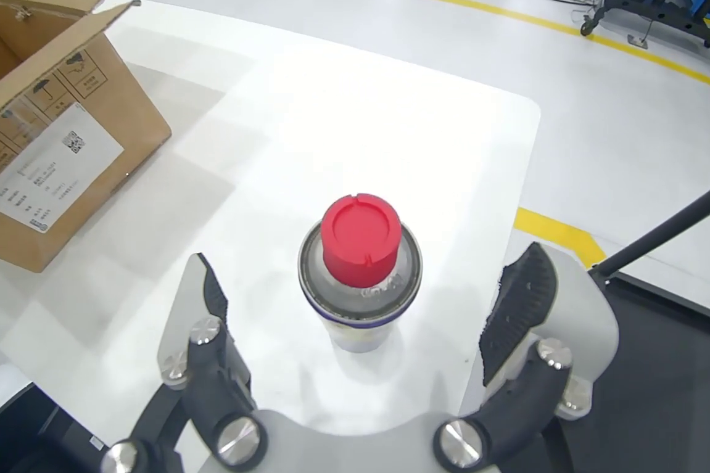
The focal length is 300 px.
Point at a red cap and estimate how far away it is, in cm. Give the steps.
Pixel: (360, 229)
Edges: (356, 195), (367, 286)
Size in the image = √((367 − 356)² + (286 − 195)²) = 92 px
Physical size ≈ 3.7 cm
Distance from the camera = focal length × physical size ÷ size in the image = 300 × 3.7 ÷ 92 = 12.1 cm
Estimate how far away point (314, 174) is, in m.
0.367
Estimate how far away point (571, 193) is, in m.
1.118
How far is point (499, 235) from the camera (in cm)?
32.7
